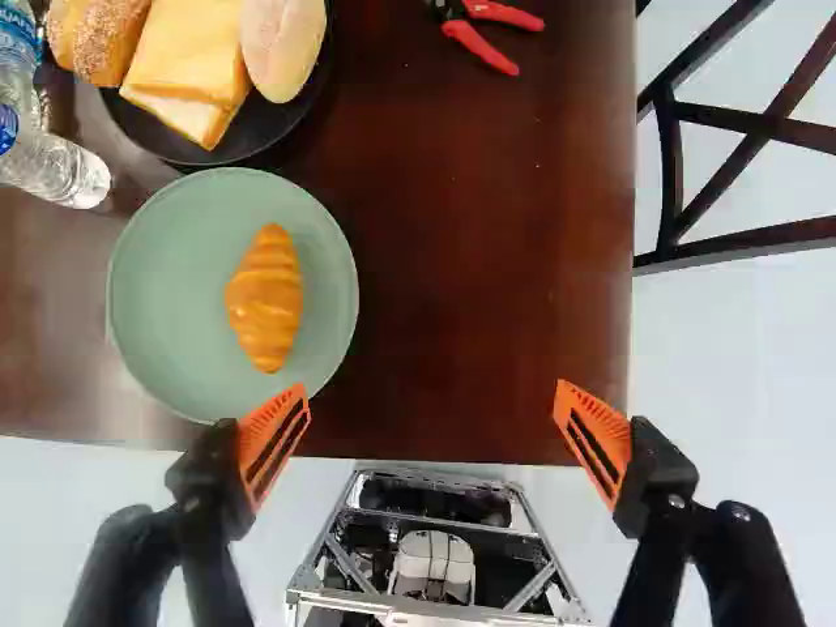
(1) camera to the round green plate distance pls
Measure in millimetres.
Solution: 311
(2) Tell me how far into the scene the croissant sits, measured from the camera. Measure in millimetres.
Solution: 278
(3) Is it the pale roll @ column 281, row 46 or the black dish that's farther from the camera?
Solution: black dish
